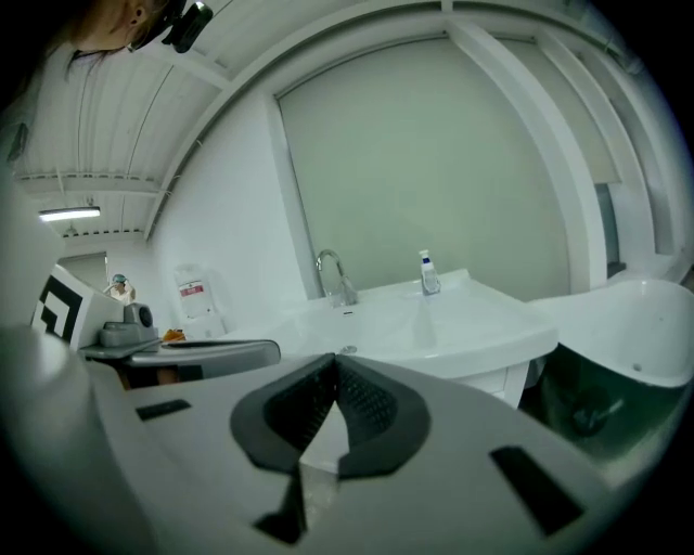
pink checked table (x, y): not in the image
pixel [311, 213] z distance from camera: 92.3 cm
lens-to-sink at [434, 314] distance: 40.3 cm
